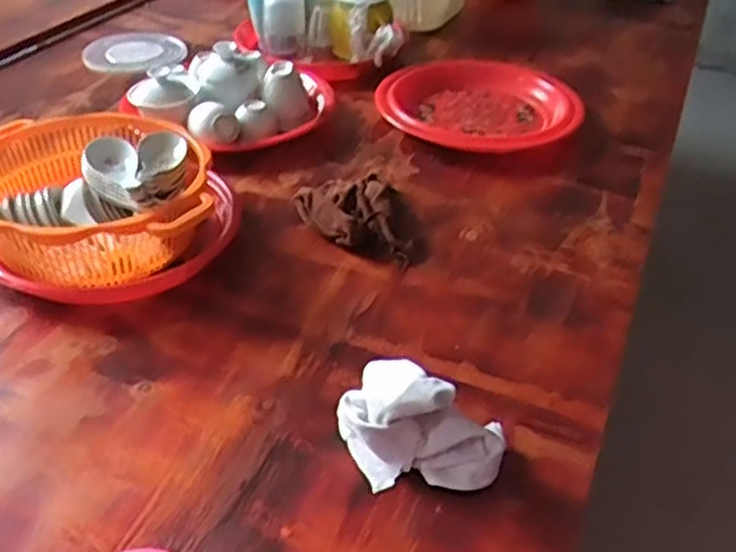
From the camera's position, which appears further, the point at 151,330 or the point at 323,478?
the point at 151,330

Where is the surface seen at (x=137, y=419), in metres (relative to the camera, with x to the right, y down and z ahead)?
(-0.170, 0.106, 0.557)

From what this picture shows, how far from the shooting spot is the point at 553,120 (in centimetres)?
92.0

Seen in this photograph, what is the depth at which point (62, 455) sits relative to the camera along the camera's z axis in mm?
531

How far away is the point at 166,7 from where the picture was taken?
1.295 metres

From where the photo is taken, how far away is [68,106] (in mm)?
966

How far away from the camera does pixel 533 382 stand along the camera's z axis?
60.3 centimetres

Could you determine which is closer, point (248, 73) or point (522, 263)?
point (522, 263)

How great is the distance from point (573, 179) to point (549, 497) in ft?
1.374

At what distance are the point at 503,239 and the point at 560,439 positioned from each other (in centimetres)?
25.6

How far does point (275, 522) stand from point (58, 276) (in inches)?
12.38

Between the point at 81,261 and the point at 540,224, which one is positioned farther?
the point at 540,224

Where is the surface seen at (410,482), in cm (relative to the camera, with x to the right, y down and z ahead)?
(2.9, 14.2, 52.0)

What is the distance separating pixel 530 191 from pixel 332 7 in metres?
0.424

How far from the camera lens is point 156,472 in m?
0.522

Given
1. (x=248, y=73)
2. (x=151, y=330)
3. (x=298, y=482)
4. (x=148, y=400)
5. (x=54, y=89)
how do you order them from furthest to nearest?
1. (x=54, y=89)
2. (x=248, y=73)
3. (x=151, y=330)
4. (x=148, y=400)
5. (x=298, y=482)

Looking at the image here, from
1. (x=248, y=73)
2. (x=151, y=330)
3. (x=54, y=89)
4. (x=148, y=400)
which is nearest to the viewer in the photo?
(x=148, y=400)

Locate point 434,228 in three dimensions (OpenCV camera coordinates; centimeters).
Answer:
(6.7, -4.9, 76.6)

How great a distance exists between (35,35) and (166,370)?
69.3 centimetres

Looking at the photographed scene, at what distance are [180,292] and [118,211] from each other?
0.112 m

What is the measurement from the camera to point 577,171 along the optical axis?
839 mm

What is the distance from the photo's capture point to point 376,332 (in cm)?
64.0

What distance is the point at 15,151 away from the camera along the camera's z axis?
28.62 inches
